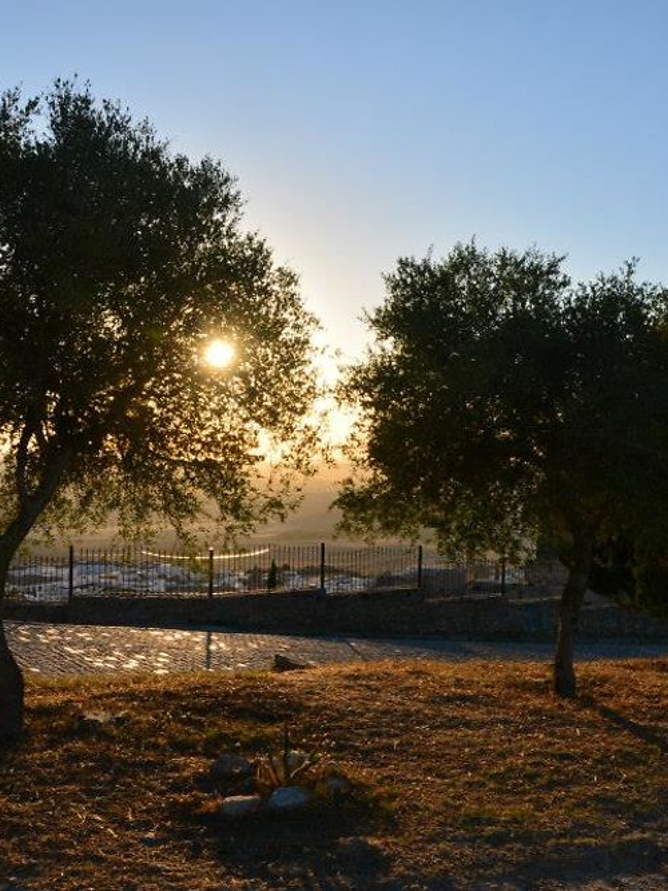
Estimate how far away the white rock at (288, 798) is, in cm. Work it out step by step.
Edges: (268, 798), (309, 798)
Physical size: about 38.1 cm
Apparent size = 309 - 268 = 41 px
Focal length: about 1130 px
Depth = focal length * physical size / apparent size = 1130 * 38.1 / 41 = 1050.1 cm
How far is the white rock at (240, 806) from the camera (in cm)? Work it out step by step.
Edges: (218, 806), (261, 805)
Physical size: about 39.6 cm
Apparent size = sqrt((261 - 218)^2 + (806 - 805)^2) = 43 px
Depth = focal length * physical size / apparent size = 1130 * 39.6 / 43 = 1040.7 cm
